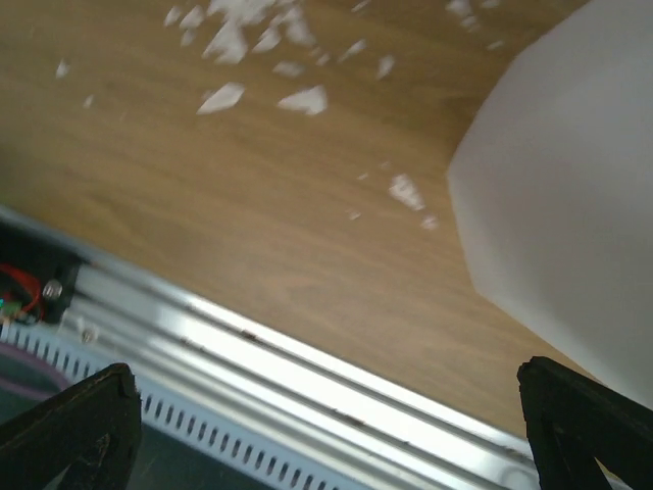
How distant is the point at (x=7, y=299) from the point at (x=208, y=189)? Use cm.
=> 20.4 cm
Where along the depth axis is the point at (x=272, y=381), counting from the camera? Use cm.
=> 32.2 cm
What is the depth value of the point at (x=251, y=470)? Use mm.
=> 335 mm
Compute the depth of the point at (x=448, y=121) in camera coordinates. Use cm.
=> 27.0 cm
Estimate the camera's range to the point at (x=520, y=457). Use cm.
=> 29.0 cm
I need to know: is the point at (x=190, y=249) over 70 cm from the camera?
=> no
